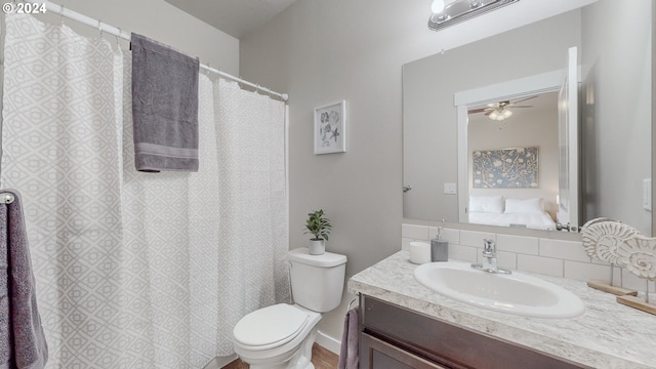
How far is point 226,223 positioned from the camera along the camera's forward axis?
5.49 ft

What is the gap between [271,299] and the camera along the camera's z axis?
6.34 feet

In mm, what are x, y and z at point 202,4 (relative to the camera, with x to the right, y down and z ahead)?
(-954, -1366, 1981)

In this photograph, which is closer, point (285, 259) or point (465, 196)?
point (465, 196)

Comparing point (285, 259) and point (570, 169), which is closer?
point (570, 169)

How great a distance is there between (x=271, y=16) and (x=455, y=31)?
5.07ft

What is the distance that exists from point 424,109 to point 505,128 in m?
0.39

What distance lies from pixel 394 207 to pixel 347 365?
0.81 meters

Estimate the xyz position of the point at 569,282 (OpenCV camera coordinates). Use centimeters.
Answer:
(92, 37, 99)

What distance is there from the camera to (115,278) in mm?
1195

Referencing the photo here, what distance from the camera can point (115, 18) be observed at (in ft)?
5.58

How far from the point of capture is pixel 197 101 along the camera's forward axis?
147 cm

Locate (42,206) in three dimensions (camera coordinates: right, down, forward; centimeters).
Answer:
(-114, 9, 104)

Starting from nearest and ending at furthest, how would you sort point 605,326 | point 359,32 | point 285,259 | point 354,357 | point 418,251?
point 605,326, point 354,357, point 418,251, point 359,32, point 285,259

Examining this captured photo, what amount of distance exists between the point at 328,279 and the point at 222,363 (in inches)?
36.8

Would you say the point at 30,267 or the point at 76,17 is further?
the point at 76,17

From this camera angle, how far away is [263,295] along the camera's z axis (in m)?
1.89

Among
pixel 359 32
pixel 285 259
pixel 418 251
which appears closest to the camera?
pixel 418 251

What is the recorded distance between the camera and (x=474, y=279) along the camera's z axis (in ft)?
3.59

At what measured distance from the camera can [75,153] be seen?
1.11 metres

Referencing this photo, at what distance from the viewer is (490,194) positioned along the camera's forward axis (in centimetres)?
121

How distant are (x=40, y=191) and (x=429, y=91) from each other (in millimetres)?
1784

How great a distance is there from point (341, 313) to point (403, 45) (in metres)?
1.71
